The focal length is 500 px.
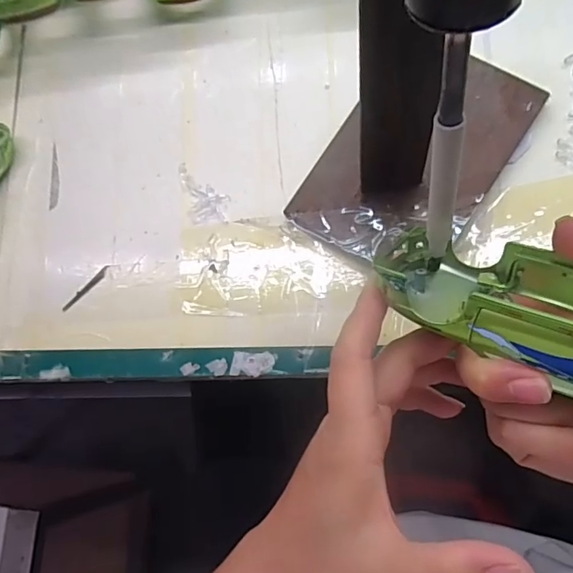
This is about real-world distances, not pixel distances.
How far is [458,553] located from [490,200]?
225 millimetres

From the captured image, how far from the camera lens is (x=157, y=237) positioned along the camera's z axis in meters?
0.338

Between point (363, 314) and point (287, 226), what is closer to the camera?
point (363, 314)

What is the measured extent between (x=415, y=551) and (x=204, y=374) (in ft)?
0.603

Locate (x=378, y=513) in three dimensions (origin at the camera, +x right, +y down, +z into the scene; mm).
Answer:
(33, 80, 169)

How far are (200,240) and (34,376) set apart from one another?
13.8 centimetres

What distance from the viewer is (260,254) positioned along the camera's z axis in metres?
0.325

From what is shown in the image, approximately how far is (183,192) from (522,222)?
8.58 inches

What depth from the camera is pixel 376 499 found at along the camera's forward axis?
0.171m

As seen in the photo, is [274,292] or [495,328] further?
[274,292]

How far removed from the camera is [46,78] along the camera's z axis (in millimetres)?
382

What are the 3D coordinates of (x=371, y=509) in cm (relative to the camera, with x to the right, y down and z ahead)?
(3.0, 7.9, 17.0)

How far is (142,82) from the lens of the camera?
1.204 ft

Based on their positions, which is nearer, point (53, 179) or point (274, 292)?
point (274, 292)

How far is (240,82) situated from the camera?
356 millimetres

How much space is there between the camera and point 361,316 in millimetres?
192

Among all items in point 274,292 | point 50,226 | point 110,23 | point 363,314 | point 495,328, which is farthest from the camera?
point 110,23

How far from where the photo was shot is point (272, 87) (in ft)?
1.155

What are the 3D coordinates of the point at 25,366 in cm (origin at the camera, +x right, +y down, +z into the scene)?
(-16.8, 5.3, 32.9)

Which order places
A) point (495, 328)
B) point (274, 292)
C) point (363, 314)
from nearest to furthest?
1. point (495, 328)
2. point (363, 314)
3. point (274, 292)

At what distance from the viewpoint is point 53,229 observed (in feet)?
1.142

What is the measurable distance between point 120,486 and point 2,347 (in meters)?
0.615

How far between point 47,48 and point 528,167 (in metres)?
0.348
